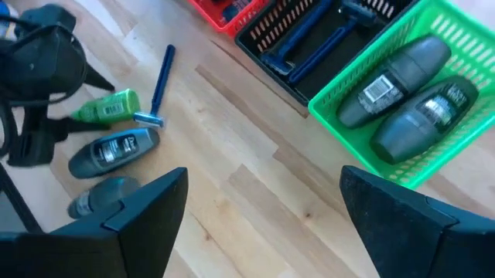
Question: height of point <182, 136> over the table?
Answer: Approximately 0.0 cm

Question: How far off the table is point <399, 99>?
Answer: Approximately 3.2 cm

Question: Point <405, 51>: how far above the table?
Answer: Approximately 4.4 cm

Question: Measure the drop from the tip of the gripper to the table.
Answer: Approximately 18.2 cm

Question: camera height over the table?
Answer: Approximately 29.2 cm

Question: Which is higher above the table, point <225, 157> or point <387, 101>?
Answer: Point <387, 101>

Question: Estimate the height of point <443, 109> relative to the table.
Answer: Approximately 3.8 cm

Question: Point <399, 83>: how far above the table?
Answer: Approximately 4.1 cm

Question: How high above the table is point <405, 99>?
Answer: Approximately 3.0 cm

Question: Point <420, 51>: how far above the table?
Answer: Approximately 4.7 cm

